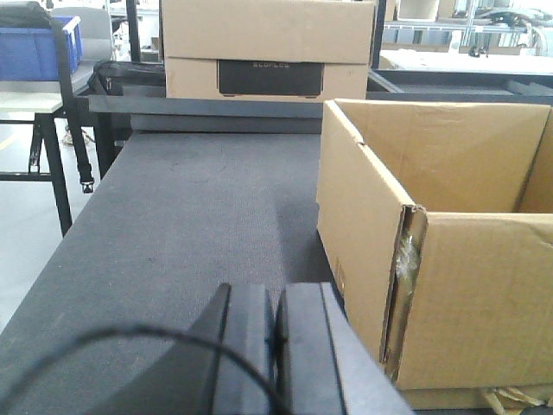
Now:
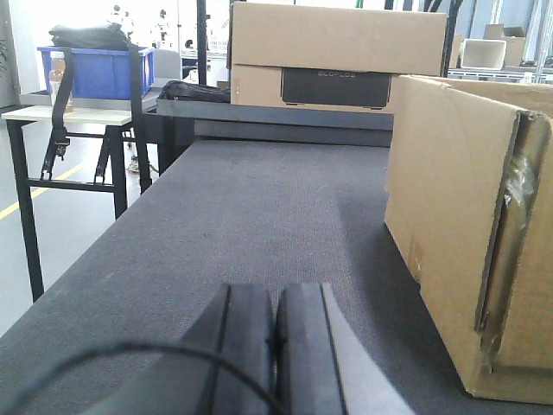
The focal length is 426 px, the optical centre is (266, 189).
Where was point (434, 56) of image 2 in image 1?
[363, 45]
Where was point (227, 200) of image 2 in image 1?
[170, 213]
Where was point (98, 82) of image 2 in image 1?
[22, 64]
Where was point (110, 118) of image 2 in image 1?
[38, 105]
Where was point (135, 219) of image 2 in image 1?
[79, 244]
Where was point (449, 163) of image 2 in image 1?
[361, 214]
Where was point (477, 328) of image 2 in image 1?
[381, 361]
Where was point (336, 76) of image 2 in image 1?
[271, 66]
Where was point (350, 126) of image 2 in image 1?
[286, 115]
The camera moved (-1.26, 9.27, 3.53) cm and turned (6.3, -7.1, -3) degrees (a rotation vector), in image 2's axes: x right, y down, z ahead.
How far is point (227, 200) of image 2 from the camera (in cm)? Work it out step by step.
Same point in image 1: (170, 213)
Lens distortion: small
With the camera's turn undone = (170, 213) rotated by (-6.3, 7.1, 3) degrees = (221, 256)
Shift in y = 256 - 200 = 56 px
Pixels from centre = 256 - 189 = 67 px
Depth = (focal length * move down - pixels from centre * move ahead) / shift = (426 * 9.27 - 67 * 3.53) / 56 = (3949.02 - 236.51) / 56 = 3712.51 / 56 = 66.3 cm
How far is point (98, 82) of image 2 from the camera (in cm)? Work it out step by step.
Same point in image 1: (22, 64)
Lens distortion: small
With the camera's turn undone = (22, 64) rotated by (-6.3, 7.1, 3) degrees = (98, 109)
Shift in y = 109 - 82 = 27 px
Pixels from centre = 109 - 189 = -80 px
Depth = (focal length * move down - pixels from centre * move ahead) / shift = (426 * 9.27 - (-80) * 3.53) / 27 = (3949.02 - (-282.4)) / 27 = 4231.42 / 27 = 156.7 cm
